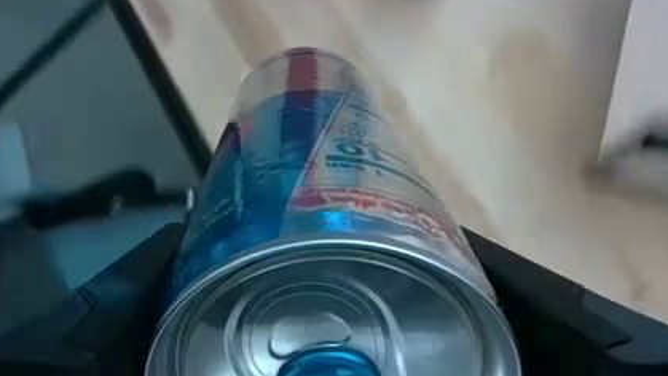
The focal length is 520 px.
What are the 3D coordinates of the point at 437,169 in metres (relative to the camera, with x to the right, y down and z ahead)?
(0.066, -0.012, 0.349)

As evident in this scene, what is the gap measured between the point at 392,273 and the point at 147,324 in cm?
3.7

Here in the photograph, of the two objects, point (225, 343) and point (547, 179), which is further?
point (547, 179)

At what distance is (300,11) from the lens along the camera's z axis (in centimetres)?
38.6

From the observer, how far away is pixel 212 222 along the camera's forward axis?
0.261ft

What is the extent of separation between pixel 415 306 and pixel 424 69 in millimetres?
299

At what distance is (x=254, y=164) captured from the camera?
0.090 m

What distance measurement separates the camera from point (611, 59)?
1.046 ft

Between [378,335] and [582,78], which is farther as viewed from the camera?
[582,78]

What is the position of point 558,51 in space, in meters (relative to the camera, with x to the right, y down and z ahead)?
(0.134, -0.083, 0.328)

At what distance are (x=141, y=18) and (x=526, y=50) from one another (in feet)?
1.024

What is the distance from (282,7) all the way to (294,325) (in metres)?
0.356

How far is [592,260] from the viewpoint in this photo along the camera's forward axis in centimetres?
31.8

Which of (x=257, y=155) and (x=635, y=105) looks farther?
(x=635, y=105)

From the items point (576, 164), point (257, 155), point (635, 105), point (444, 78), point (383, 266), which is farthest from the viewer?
point (444, 78)

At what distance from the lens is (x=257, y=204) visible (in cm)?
7.8

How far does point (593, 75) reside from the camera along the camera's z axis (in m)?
0.321

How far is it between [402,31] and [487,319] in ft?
1.021

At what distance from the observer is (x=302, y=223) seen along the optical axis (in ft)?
0.236

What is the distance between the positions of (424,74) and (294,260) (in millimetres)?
304

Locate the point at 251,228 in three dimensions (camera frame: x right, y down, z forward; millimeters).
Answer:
(-12, 6, 73)

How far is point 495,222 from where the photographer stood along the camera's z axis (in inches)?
13.23

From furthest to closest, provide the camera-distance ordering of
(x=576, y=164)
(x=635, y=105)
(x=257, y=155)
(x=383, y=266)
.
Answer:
(x=576, y=164) > (x=635, y=105) > (x=257, y=155) > (x=383, y=266)
